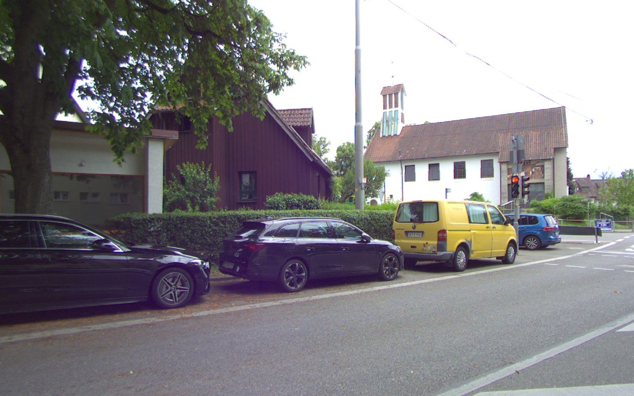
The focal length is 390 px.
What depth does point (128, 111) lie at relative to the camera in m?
8.69

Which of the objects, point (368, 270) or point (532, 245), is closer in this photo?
point (368, 270)

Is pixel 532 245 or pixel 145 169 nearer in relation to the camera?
pixel 145 169

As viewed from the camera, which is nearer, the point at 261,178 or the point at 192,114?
the point at 192,114

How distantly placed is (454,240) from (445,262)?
62cm

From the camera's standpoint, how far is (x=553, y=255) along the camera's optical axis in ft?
46.9

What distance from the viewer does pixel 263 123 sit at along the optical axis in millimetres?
17945

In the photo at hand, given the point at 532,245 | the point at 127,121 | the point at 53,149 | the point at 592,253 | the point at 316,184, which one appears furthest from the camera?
the point at 316,184

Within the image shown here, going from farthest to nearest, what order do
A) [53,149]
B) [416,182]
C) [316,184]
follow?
1. [416,182]
2. [316,184]
3. [53,149]

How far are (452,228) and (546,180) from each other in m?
41.4

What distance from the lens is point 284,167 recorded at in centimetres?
1765

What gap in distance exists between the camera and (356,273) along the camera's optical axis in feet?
32.4

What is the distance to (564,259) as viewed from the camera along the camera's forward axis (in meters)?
13.3

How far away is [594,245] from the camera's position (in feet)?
59.5

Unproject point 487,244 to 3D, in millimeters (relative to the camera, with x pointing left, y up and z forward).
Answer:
(-5114, -1371, 12044)

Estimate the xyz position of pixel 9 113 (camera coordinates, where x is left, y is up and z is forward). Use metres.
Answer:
(5.94, 1.58, 7.32)

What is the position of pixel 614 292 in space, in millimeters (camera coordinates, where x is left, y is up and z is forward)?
(-5687, -1750, 7752)

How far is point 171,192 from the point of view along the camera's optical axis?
15524 millimetres

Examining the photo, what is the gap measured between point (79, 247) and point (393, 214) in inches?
334

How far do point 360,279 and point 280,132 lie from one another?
33.8 feet

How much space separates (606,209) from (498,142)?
1325 cm

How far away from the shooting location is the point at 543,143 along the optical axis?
4722 centimetres

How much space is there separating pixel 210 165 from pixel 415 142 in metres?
44.5
